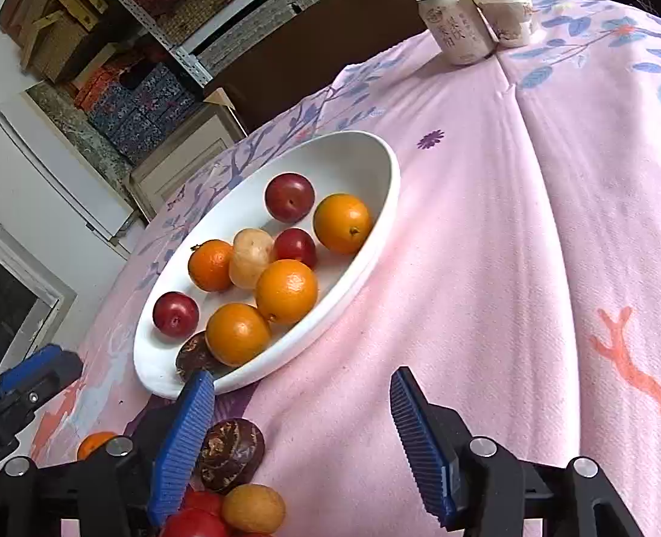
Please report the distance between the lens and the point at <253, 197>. It's 0.371 m away.
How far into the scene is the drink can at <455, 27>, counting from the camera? Maybe 0.322 m.
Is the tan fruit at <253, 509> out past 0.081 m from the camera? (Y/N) Y
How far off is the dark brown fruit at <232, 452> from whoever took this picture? 0.162 m.
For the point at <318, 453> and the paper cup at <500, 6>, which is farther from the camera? The paper cup at <500, 6> is further away.
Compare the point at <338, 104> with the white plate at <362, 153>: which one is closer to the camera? The white plate at <362, 153> is the nearer one.
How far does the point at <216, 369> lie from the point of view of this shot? 0.216 m or so.
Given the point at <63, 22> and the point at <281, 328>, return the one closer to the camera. The point at <281, 328> sits closer.
